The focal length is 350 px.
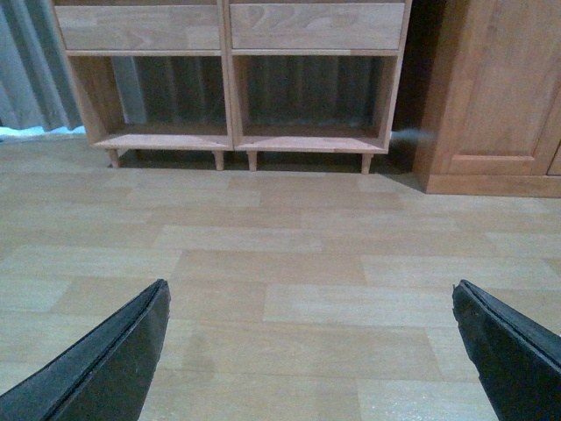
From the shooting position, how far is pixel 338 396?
609mm

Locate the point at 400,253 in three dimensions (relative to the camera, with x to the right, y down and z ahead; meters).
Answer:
(0.324, 0.104, 0.945)

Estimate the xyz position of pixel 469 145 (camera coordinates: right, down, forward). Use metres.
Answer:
(0.631, -0.232, 1.157)

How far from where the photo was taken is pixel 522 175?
3.911ft

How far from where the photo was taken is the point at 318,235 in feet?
3.333

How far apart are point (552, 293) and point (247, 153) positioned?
106.0 centimetres

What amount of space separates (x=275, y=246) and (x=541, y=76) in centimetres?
94.0

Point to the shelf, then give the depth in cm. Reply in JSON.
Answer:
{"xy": [227, 96], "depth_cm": 126.0}

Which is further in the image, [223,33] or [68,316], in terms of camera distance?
[223,33]

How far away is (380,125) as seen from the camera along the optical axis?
4.391 feet

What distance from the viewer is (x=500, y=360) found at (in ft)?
0.268

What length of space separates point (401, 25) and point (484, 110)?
375 mm

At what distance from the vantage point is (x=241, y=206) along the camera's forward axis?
1151 mm

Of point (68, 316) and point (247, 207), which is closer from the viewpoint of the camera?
point (68, 316)

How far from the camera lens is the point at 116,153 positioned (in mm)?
1410

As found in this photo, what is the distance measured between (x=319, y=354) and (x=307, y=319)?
92 millimetres

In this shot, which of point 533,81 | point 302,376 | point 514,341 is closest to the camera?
point 514,341

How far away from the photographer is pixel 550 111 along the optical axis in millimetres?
1081
